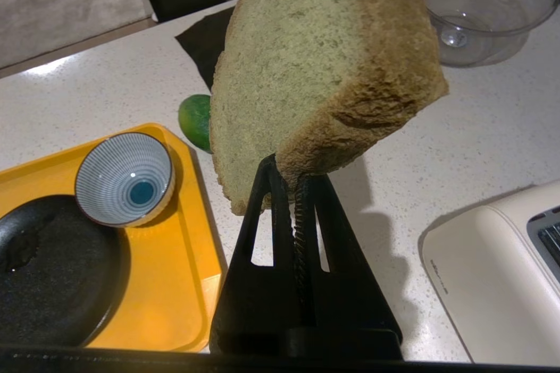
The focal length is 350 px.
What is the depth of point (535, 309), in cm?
22.6
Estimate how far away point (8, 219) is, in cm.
43.0
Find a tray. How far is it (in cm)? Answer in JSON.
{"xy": [161, 319], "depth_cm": 37.5}
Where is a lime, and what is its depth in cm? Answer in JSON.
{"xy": [194, 108], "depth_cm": 41.1}
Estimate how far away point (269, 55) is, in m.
0.128
